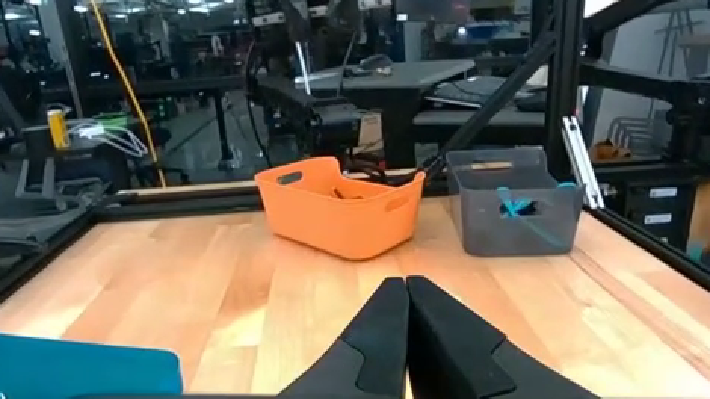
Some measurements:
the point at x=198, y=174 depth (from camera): 369.0 cm
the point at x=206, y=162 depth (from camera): 370.3 cm
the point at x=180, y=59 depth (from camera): 346.9 cm
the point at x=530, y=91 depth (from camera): 97.5 cm
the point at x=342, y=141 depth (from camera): 73.7 cm
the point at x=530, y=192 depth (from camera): 51.9 cm
